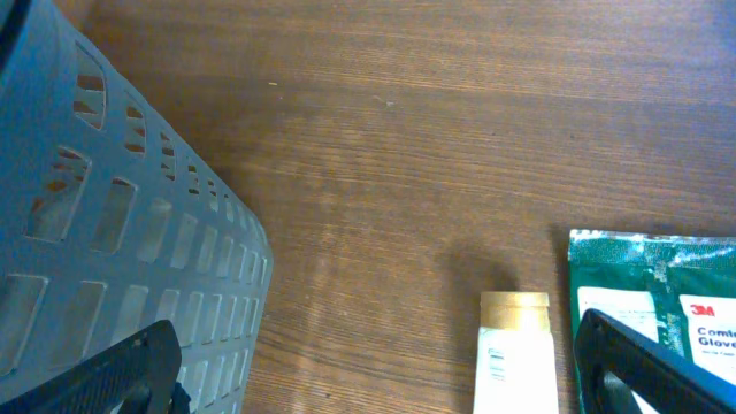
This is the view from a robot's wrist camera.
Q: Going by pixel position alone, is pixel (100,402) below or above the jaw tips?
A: Below.
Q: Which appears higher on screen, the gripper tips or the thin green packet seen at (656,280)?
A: The thin green packet seen at (656,280).
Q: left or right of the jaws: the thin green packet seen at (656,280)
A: Right.
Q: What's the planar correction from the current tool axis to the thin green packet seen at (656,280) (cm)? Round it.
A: 22 centimetres right and 10 centimetres down.
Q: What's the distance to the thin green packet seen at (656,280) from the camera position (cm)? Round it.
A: Approx. 28 centimetres.
